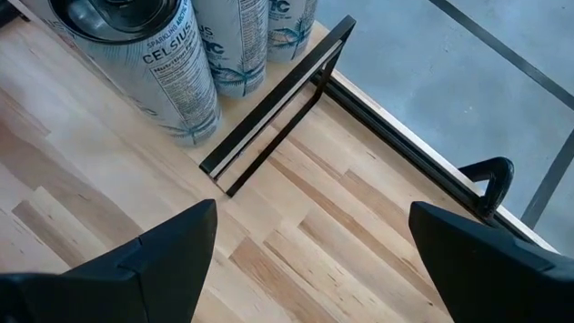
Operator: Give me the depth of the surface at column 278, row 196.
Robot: about 41 cm
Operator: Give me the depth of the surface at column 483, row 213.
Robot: about 41 cm
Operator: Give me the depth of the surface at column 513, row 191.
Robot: about 139 cm
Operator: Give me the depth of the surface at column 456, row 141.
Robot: about 142 cm
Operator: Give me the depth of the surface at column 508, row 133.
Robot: about 146 cm
